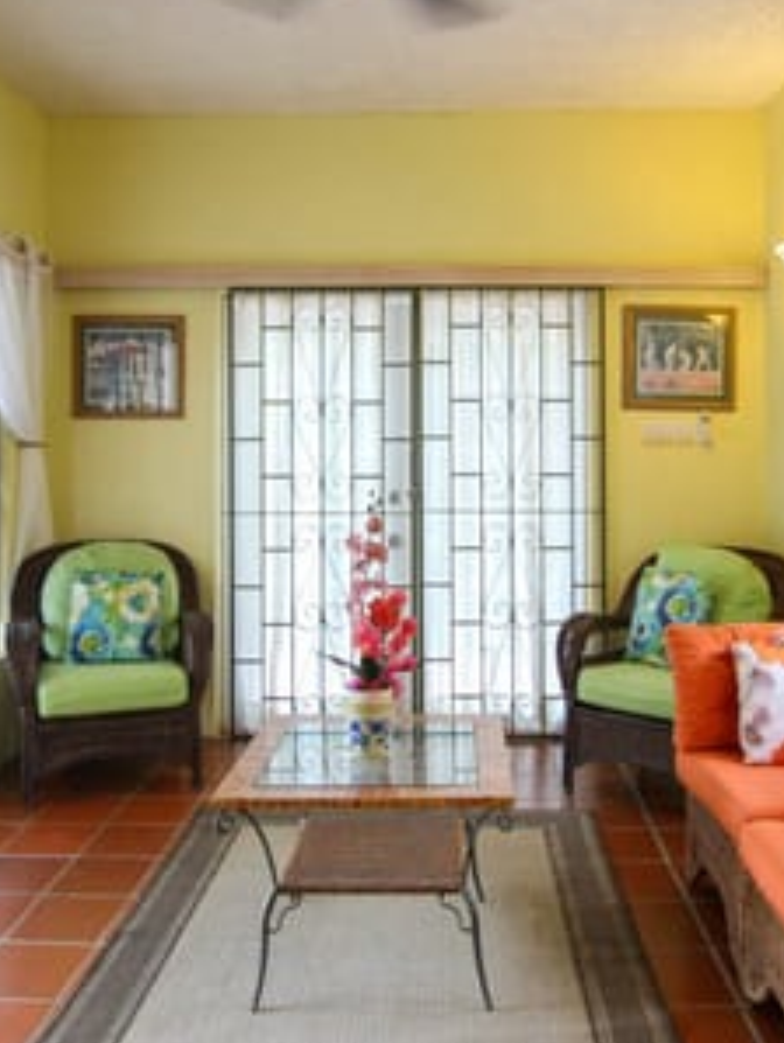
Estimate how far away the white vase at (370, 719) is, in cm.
311.9
